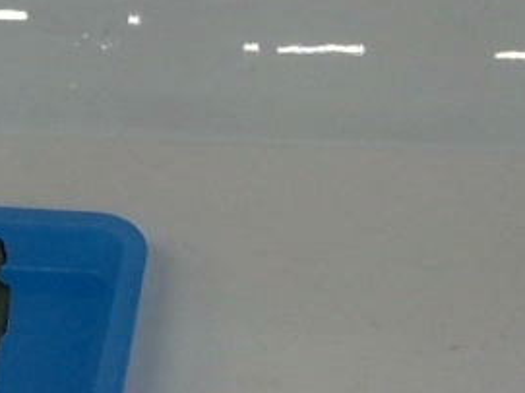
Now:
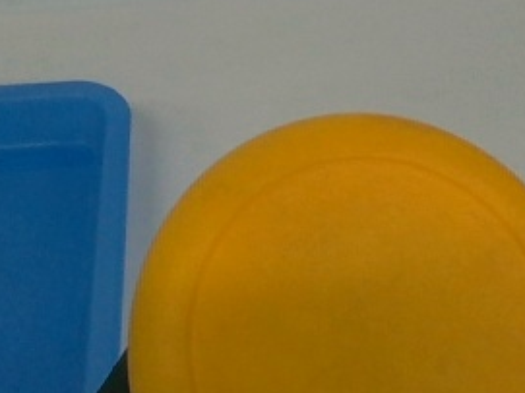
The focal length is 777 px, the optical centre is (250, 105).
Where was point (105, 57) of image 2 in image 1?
[129, 189]
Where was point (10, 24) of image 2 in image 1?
[43, 145]
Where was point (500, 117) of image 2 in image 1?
[506, 295]
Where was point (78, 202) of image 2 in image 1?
[85, 332]
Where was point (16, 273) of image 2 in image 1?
out of view
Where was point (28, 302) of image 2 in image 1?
out of view
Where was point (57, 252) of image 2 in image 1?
[58, 381]
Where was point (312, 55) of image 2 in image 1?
[328, 211]
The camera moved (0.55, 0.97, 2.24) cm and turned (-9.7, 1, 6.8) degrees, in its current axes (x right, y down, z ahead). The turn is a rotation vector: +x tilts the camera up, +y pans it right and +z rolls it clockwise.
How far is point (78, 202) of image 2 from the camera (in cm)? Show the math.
Same point in image 1: (85, 332)
Lens distortion: small
Corrected for the turn = (85, 332) rotated by (9.7, -1, -6.8) degrees = (96, 213)
Shift in x = 96 - 78 = 18 px
Pixels from centre = 96 - 250 = -154 px
Depth = (focal length * move right - pixels from centre * move ahead) / shift = (777 * 0.55 - (-154) * 2.24) / 18 = (427.35 - (-344.96)) / 18 = 772.31 / 18 = 42.9 cm
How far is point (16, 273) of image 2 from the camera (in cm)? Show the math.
Same point in image 1: out of view, so can't triangulate
Depth ~ 38.6 cm
